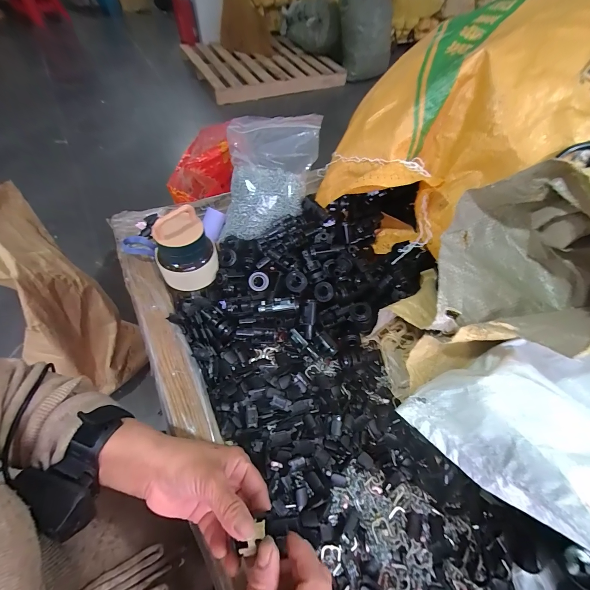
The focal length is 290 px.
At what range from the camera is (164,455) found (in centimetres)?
25.0

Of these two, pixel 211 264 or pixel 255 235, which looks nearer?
pixel 211 264

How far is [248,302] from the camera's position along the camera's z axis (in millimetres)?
401

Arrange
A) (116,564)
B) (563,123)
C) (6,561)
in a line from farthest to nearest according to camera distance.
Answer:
(563,123) → (116,564) → (6,561)

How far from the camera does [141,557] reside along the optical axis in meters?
0.273

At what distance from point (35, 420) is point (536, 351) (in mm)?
504

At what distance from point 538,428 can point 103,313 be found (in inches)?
38.25

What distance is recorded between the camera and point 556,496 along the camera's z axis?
0.213 m

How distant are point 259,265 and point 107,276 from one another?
1245 millimetres

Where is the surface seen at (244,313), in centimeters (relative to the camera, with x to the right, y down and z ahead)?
(-6.8, 2.4, 39.2)

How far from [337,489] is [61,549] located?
249 mm

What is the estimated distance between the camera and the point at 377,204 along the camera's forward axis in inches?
20.28

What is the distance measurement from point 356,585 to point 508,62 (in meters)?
0.603

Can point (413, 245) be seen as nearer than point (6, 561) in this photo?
No

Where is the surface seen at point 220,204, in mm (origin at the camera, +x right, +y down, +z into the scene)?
(-130, -160, 503)

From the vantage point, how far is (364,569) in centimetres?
27.5

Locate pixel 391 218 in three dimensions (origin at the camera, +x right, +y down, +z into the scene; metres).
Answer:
(0.172, -0.137, 0.503)

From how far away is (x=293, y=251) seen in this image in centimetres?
42.2

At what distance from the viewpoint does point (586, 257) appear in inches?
11.35

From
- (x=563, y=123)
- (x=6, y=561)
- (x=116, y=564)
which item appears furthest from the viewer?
(x=563, y=123)

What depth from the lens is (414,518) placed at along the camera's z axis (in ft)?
0.970

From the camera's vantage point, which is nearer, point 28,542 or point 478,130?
point 28,542

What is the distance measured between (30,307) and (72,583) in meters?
0.602
